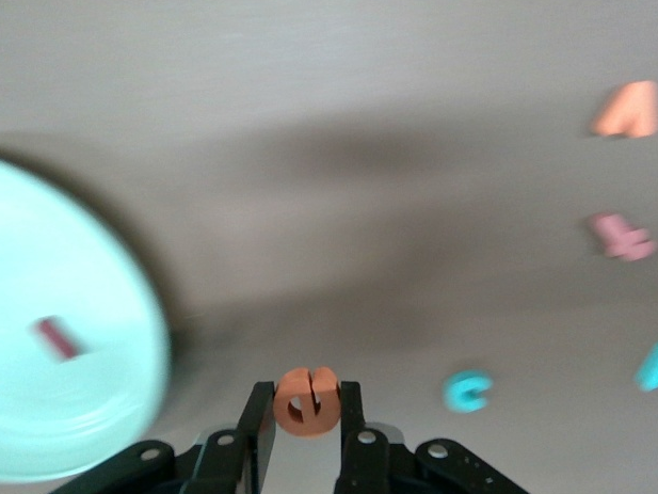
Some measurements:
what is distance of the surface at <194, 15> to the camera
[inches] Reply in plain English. Seen from the camera, the surface at <194, 15> lies at a depth of 7.2 in.
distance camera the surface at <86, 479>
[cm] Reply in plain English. Relative to the camera, the surface at <86, 479> sits at a depth of 9.9 cm.
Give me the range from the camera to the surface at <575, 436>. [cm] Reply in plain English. The z-distance from the camera to the surface at <575, 436> is 26.4 cm.
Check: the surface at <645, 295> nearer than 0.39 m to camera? Yes
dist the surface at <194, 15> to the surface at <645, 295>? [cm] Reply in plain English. From the surface at <194, 15> to the surface at <645, 295> it is 27.5 cm.
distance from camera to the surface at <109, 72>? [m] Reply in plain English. The camera sees the surface at <109, 72> at a depth of 0.192 m.
